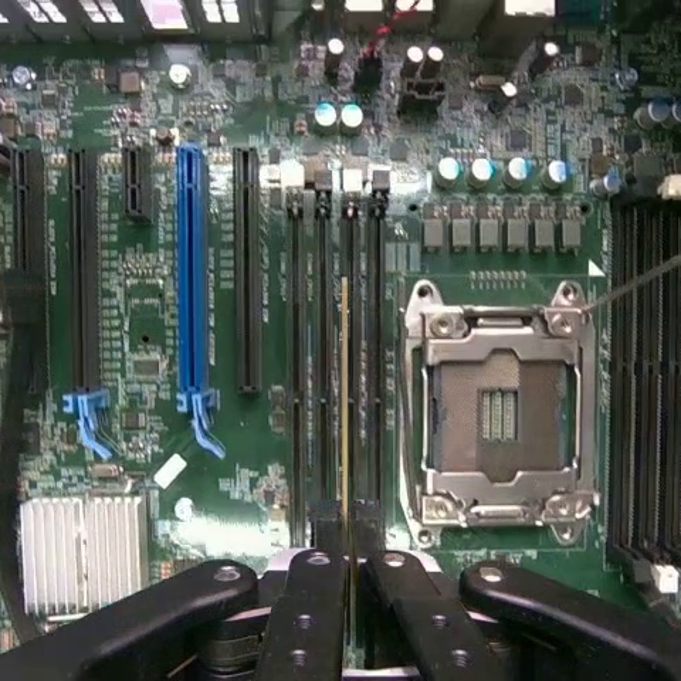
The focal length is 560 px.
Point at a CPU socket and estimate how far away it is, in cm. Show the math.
Pixel: (501, 379)
Edges: (497, 307), (499, 526)
Size in the image = sqrt((499 - 497)^2 + (526 - 307)^2) = 219 px
True size ≈ 8.4 cm
Distance from the camera = focal length * true size / size in the image = 560 * 8.4 / 219 = 21.5 cm
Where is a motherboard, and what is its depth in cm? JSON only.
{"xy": [302, 268], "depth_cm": 21.3}
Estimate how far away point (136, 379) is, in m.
0.21
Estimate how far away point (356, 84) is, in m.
0.21
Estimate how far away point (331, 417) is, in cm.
21.4
